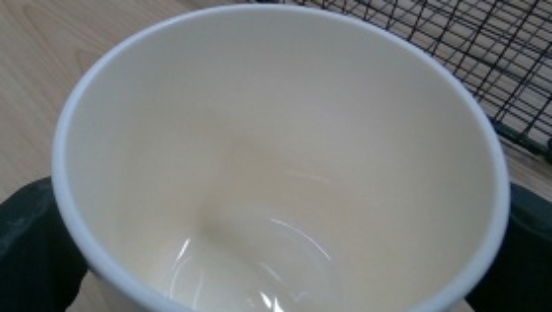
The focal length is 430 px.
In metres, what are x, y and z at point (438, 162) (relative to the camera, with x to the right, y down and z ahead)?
(0.032, 0.001, 0.090)

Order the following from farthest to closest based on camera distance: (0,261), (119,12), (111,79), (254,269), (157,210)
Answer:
(119,12)
(254,269)
(157,210)
(111,79)
(0,261)

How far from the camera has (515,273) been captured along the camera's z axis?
0.08 meters

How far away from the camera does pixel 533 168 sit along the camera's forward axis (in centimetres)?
21.0

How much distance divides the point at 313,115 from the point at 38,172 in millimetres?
129

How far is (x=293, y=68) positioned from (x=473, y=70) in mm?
183

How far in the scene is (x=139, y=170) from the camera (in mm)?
97

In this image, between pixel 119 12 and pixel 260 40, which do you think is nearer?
pixel 260 40

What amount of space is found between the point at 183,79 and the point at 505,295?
76mm

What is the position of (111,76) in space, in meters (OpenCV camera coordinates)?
(-0.032, -0.016, 0.081)

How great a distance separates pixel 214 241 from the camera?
0.457 feet

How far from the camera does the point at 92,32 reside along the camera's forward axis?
0.24m

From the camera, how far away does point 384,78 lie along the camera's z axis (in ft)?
0.32

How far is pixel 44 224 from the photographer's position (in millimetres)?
69

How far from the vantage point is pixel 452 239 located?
8.1 centimetres

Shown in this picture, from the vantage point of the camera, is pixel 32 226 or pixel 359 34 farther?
pixel 359 34

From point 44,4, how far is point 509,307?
0.918ft

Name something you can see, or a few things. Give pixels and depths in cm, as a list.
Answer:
- mug [276,196]: 13.7 cm
